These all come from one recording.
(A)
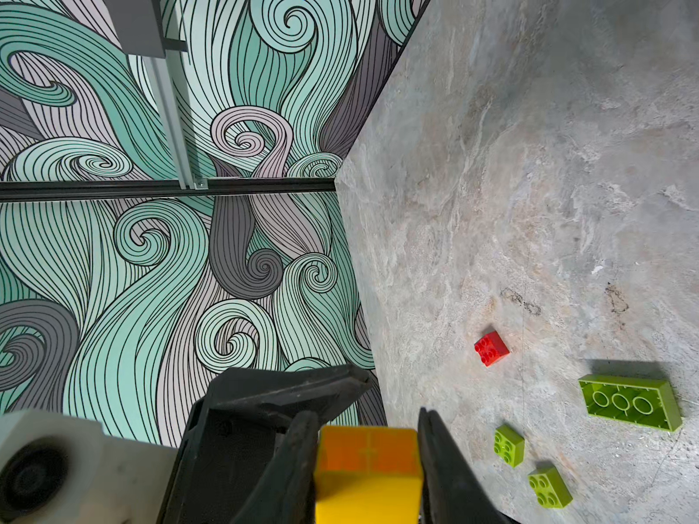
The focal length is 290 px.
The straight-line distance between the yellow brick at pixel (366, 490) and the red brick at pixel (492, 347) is 353 mm.
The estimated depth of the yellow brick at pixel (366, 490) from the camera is 83 mm.
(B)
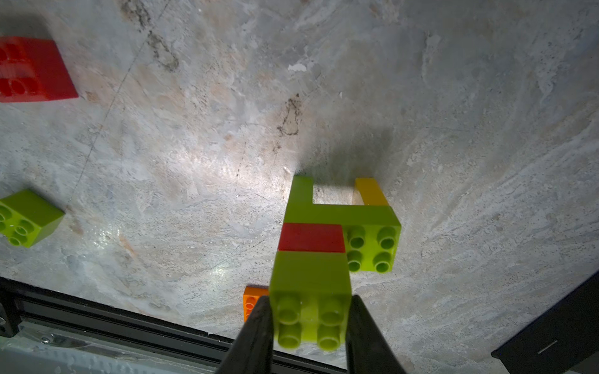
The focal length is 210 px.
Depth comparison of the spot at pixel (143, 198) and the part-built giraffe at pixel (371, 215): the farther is the spot at pixel (143, 198).
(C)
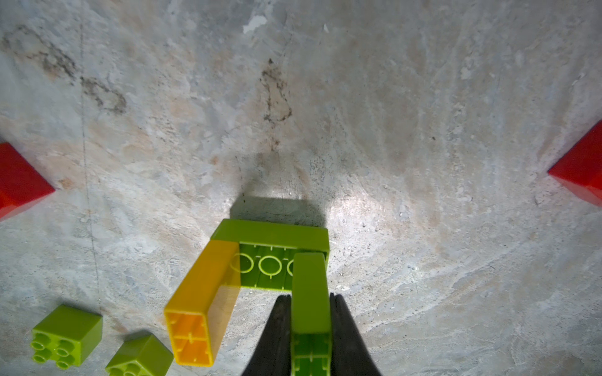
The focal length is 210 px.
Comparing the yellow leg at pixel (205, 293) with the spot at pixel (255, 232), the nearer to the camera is the yellow leg at pixel (205, 293).
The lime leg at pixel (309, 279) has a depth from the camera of 84 mm.
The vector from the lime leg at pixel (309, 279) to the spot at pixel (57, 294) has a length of 210 mm.
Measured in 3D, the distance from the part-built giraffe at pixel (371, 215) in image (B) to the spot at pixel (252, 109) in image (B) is 101 mm.
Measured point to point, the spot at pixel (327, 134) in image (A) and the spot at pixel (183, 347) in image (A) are 582 mm apart.
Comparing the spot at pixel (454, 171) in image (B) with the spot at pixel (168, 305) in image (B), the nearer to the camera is the spot at pixel (454, 171) in image (B).
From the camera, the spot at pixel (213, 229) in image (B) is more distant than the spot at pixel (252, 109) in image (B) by 47 mm.
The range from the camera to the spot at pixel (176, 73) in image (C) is 104 mm.
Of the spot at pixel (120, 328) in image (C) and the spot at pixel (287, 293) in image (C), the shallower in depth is the spot at pixel (287, 293) in image (C).
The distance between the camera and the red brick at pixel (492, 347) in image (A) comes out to 380 mm.
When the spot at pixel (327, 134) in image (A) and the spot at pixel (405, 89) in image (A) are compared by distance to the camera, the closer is the spot at pixel (405, 89) in image (A).
